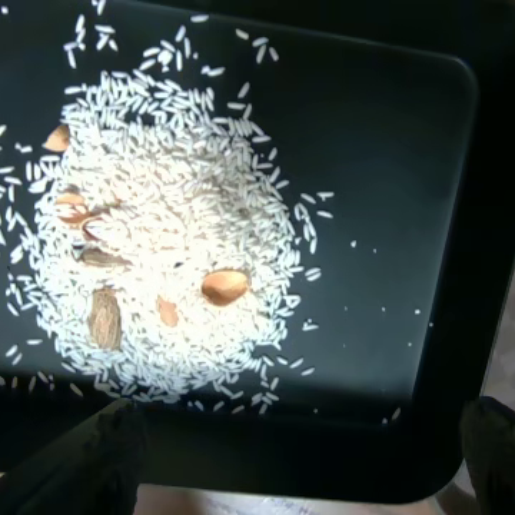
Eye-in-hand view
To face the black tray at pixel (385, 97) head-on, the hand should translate 0.034 meters to the right and 0.048 meters up.
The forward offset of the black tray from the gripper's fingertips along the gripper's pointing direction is 0.124 meters.
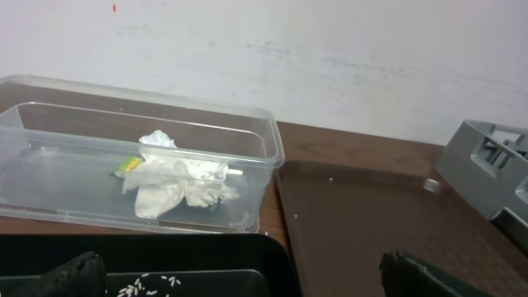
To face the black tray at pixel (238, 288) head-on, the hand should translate 0.003 meters to the left and 0.150 meters down.
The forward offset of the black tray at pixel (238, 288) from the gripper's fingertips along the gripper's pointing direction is 0.120 meters.
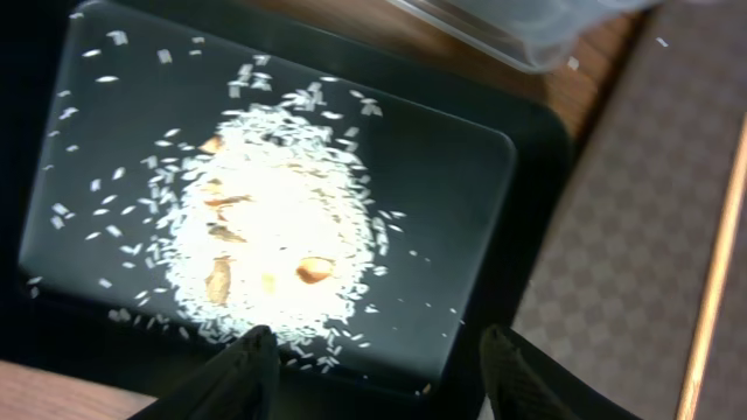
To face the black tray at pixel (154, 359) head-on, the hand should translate 0.118 meters to the left and 0.088 meters down.
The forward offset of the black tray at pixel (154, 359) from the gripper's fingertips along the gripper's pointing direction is 0.074 meters.
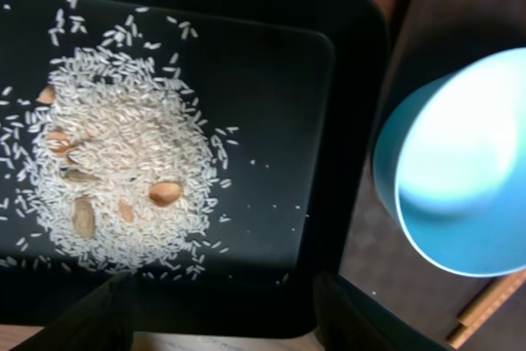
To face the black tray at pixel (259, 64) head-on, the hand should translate 0.021 meters to the right and 0.049 meters up.
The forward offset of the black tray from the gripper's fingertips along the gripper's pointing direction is 0.123 meters.
